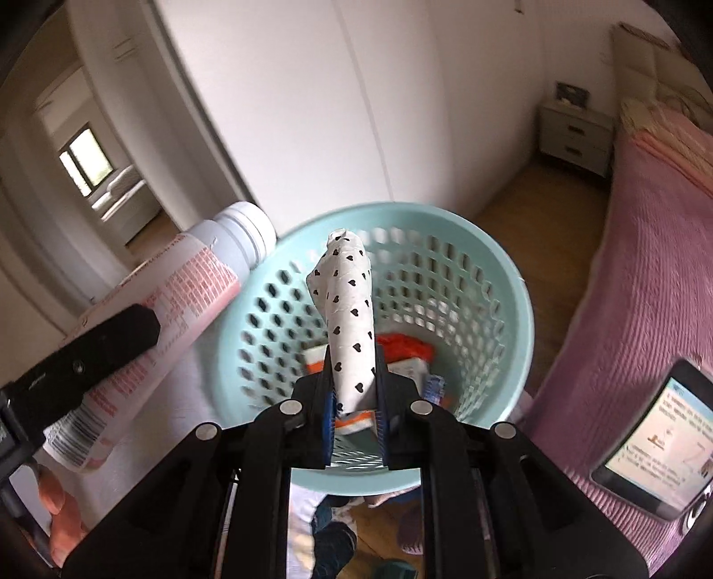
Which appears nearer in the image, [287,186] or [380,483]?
[380,483]

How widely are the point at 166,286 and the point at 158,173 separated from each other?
0.998 m

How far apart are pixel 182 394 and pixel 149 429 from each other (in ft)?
0.171

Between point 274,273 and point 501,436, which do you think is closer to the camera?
point 501,436

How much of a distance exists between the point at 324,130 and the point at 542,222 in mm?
1158

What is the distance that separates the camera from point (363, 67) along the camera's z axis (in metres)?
0.493

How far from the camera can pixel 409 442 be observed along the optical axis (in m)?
0.069

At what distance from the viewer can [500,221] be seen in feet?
3.906

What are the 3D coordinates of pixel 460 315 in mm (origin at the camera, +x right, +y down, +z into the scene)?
(120, 30, 302)

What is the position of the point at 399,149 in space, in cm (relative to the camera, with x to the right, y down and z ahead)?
(12.1, -39.8, 70.6)

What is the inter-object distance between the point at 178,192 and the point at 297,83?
2.290 ft

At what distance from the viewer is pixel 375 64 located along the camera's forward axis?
50.5cm

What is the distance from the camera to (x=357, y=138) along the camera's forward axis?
1.951 feet

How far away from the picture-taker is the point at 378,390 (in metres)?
0.089

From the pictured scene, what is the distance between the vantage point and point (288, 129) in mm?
468

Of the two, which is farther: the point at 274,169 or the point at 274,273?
the point at 274,169

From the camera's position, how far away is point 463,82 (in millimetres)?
726
